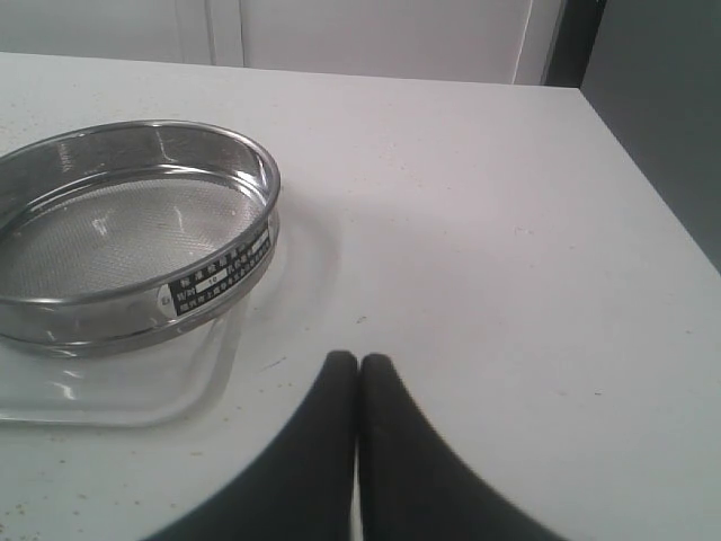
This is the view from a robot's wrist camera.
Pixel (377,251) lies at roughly 41.2 cm from the camera.
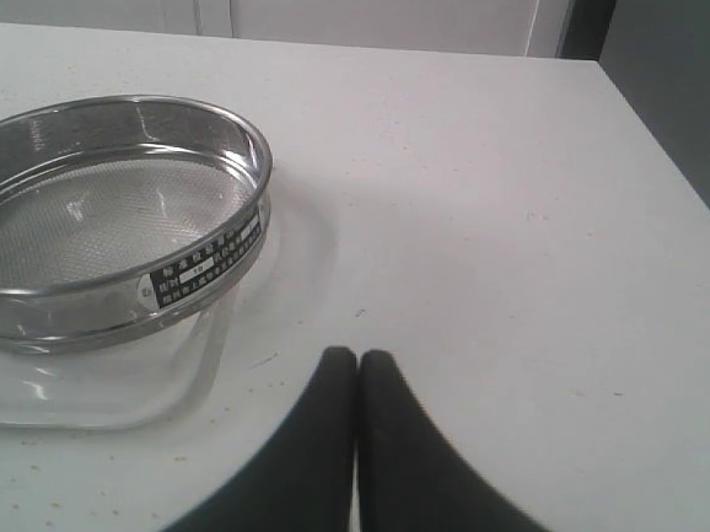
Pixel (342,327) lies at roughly 34.8 cm from the camera.
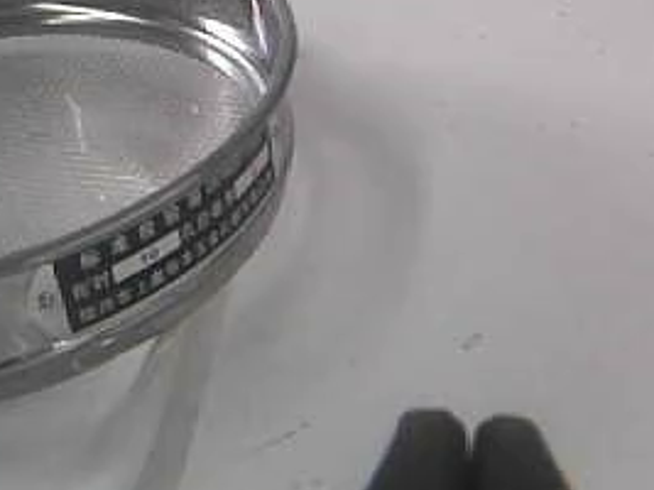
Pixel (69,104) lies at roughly 43.9 cm from the camera.
